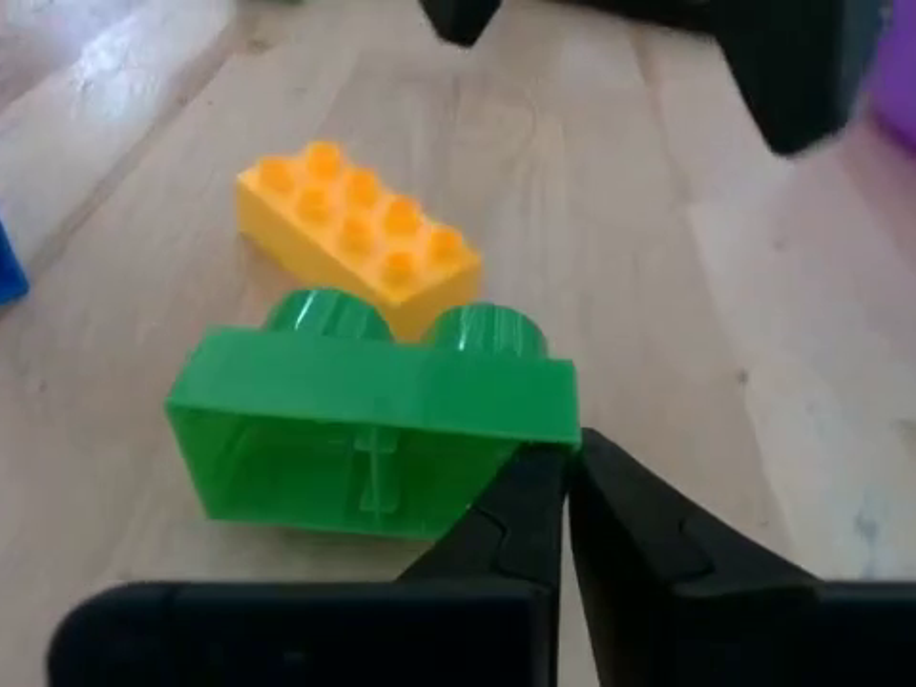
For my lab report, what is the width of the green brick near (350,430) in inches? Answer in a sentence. A grasp on the green brick near (350,430) requires a jaw opening of about 1.5 inches.
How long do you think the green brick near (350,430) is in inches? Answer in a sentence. Taking its longest dimension, the green brick near (350,430) measures about 2.5 inches.
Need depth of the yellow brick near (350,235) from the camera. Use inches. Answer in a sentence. The picture puts the yellow brick near (350,235) at a depth of 6.0 inches.
